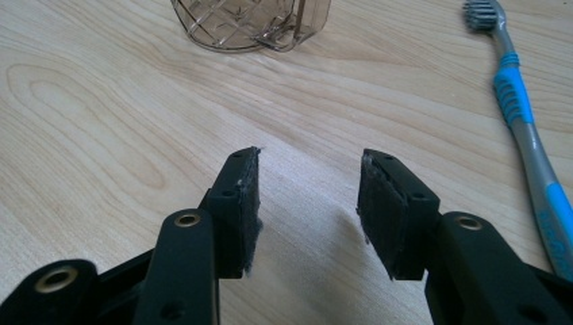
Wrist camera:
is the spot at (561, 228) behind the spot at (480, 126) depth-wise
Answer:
no
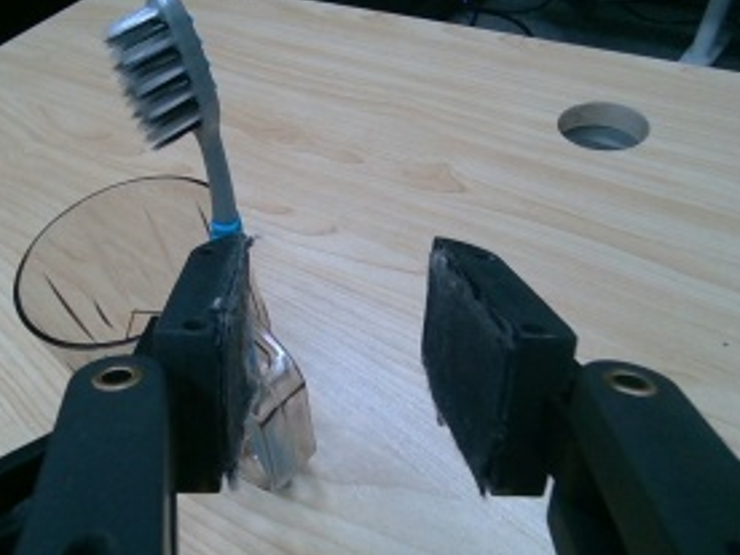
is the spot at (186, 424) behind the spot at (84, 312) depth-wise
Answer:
no
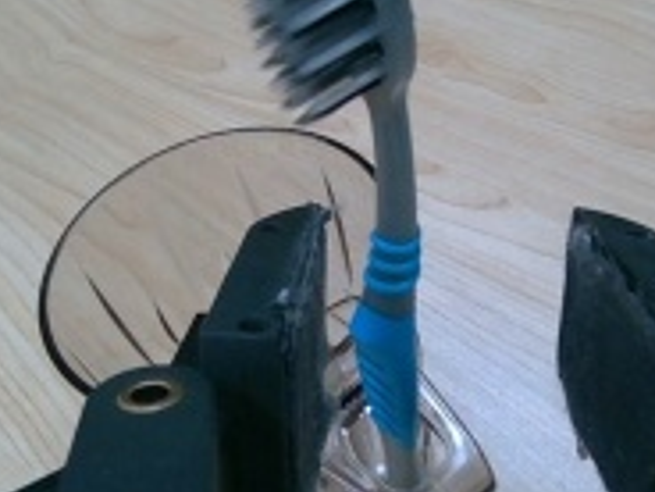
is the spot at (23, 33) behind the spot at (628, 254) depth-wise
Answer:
yes
